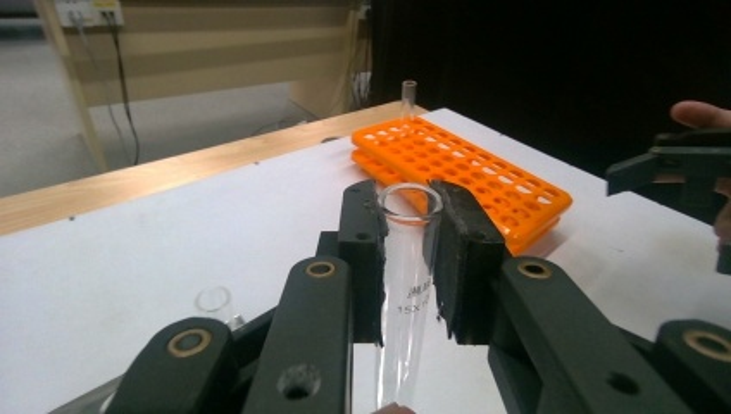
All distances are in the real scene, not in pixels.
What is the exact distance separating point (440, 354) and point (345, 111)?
1.832 metres

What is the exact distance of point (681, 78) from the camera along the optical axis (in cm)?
85.0

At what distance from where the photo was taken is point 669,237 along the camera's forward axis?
17.55 inches

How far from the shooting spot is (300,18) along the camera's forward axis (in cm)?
162.1

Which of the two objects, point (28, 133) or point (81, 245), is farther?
point (28, 133)

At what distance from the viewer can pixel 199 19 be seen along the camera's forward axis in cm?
137.4

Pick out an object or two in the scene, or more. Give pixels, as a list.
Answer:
- clear glass test tube [406,285]

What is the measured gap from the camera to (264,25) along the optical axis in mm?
1536

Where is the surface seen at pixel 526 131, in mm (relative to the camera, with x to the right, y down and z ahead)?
(523, -237, 1193)

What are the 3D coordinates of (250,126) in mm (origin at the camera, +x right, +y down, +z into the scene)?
(-599, -421, 1983)

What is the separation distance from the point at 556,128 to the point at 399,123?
81.4 centimetres

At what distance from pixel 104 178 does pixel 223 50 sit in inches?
48.24

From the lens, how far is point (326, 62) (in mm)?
1831

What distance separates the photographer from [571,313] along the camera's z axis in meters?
0.062

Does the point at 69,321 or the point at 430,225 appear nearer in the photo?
the point at 430,225

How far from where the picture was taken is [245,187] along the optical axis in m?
0.432

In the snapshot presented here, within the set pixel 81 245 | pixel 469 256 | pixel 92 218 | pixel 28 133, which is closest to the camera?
pixel 469 256

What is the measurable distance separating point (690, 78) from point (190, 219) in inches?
42.07
